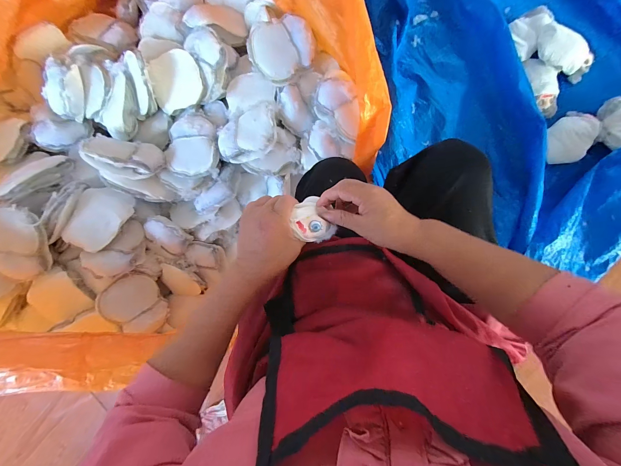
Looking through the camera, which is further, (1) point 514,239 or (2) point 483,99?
(2) point 483,99

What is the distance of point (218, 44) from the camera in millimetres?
697

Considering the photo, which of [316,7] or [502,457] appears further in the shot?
[316,7]

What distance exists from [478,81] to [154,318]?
1184mm

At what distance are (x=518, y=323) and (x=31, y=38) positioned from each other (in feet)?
4.352

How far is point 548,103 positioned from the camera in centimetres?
77.4

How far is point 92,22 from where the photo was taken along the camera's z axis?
0.858m

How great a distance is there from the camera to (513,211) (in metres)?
0.760

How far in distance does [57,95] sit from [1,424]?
105.9cm

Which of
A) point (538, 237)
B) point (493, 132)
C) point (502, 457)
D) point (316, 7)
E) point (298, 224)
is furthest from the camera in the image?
point (493, 132)

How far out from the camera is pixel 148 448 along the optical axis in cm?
23.1

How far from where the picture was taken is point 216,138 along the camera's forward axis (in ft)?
2.339

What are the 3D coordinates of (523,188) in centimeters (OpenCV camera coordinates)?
(59.5, -12.5, 74.8)

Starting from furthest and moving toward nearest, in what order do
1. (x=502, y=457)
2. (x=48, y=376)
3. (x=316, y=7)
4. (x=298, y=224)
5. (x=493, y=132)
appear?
(x=493, y=132) → (x=316, y=7) → (x=48, y=376) → (x=298, y=224) → (x=502, y=457)

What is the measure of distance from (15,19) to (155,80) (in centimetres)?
43.3

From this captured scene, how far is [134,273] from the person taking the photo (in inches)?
28.59

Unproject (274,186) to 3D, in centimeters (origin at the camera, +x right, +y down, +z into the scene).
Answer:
(-9.7, -12.7, 72.3)

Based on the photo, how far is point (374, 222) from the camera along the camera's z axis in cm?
33.6

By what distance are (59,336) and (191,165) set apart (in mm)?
459

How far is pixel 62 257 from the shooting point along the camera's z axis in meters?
0.705

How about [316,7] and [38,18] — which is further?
[38,18]

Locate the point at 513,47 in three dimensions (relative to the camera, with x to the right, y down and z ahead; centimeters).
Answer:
(57.7, -53.0, 76.2)

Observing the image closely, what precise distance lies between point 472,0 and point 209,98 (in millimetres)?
840
